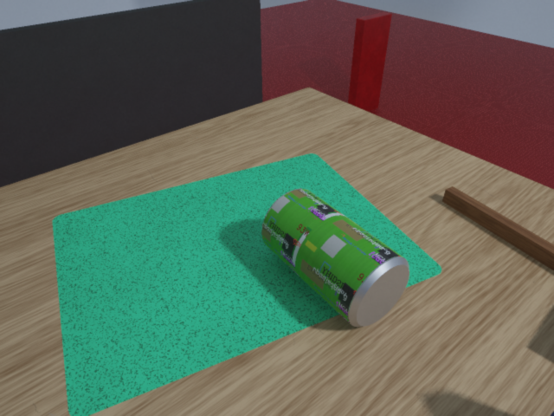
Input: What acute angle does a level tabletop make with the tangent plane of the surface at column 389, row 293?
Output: 90 degrees
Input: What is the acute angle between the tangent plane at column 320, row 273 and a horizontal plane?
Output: 70 degrees
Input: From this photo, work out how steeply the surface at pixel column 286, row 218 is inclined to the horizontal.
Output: 41 degrees
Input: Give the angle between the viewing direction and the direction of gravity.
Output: 53 degrees
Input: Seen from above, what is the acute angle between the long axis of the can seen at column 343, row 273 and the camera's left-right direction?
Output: 54 degrees
